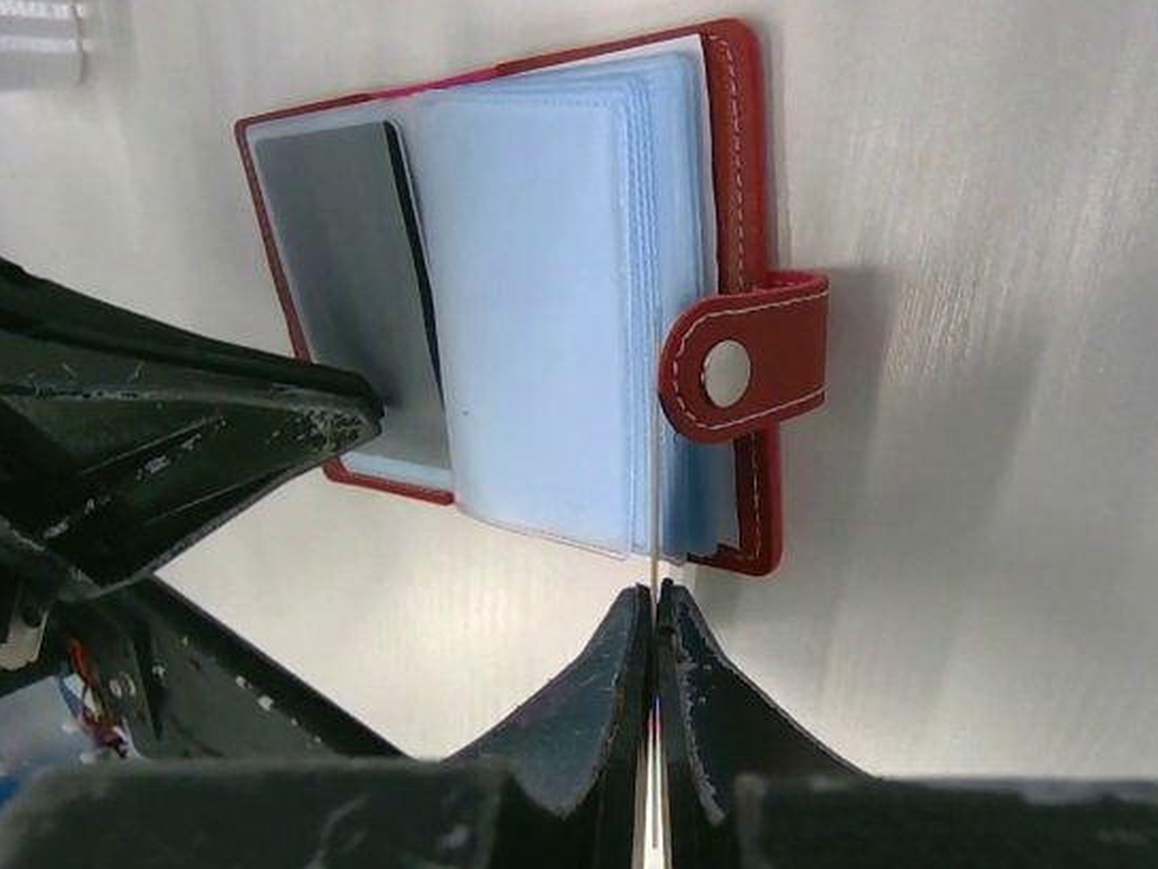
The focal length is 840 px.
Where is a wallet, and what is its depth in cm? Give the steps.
Location: (523, 241)
Edge pixels: (502, 64), (602, 551)
Apparent size = √((602 − 502)² + (551 − 64)²) = 497 px
Real size ≈ 10.4 cm
Depth = focal length × real size ÷ apparent size = 840 × 10.4 ÷ 497 = 17.6 cm
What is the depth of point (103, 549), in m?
0.204
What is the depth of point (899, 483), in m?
0.152
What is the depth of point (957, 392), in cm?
14.1
